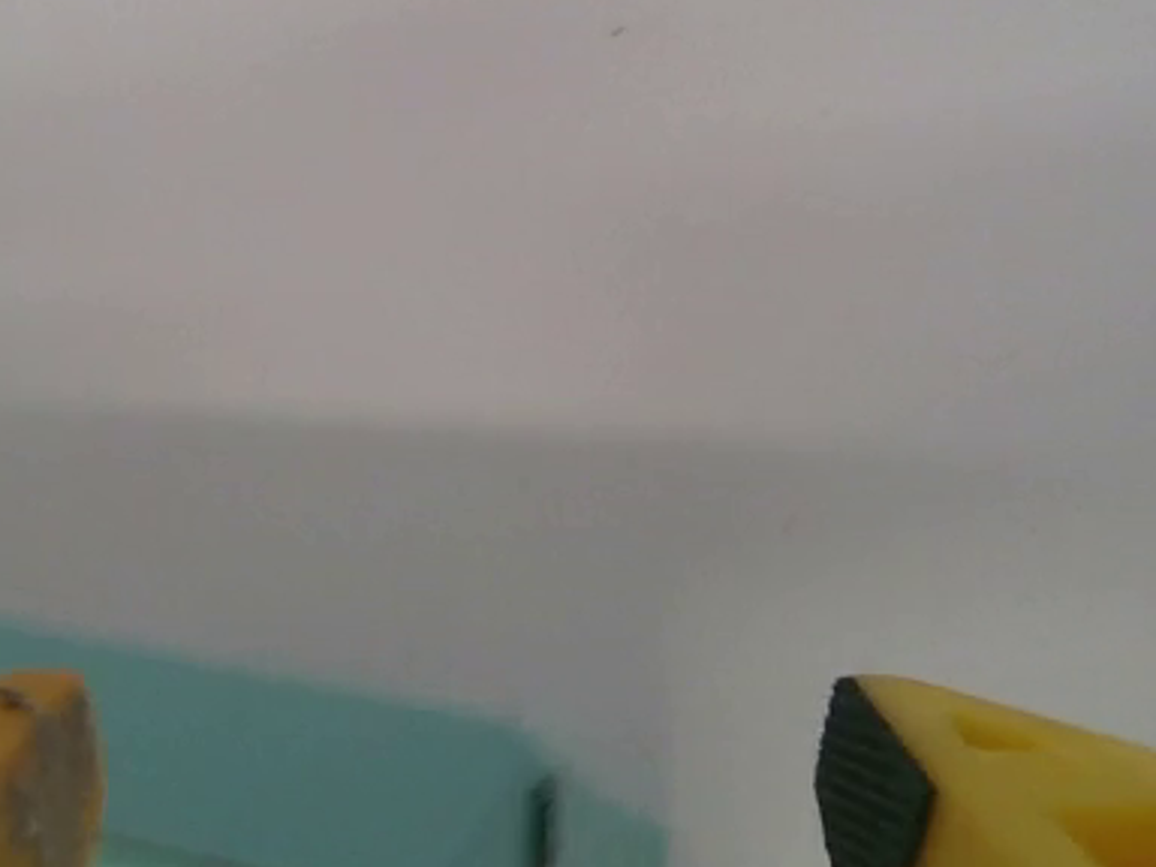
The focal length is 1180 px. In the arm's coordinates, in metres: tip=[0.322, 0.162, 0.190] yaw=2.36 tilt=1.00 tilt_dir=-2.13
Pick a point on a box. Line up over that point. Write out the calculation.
Box: at (266, 814)
Going straight down, the gripper lands at: (737, 864)
Gap right in the picture: about -0.049 m
Gap up in the picture: about 0.002 m
Picture right, in the arm's axes = (cos(yaw), sin(yaw)) = (cos(2.36), sin(2.36)) = (-0.710, 0.704)
Picture up, in the arm's axes = (-sin(yaw), cos(yaw)) = (-0.704, -0.710)
Move = gap right * picture right + gap up * picture up = -0.049 * (-0.710, 0.704) + 0.002 * (-0.704, -0.710) = (0.033, -0.036) m
Goal = tip + move = (0.322, 0.162) + (0.033, -0.036) = (0.355, 0.126) m
Length of the move = sqrt(0.033^2 + (-0.036)^2) = 0.049 m
Already lined up (within 0.02 m)? 0.049 >= 0.02, so no
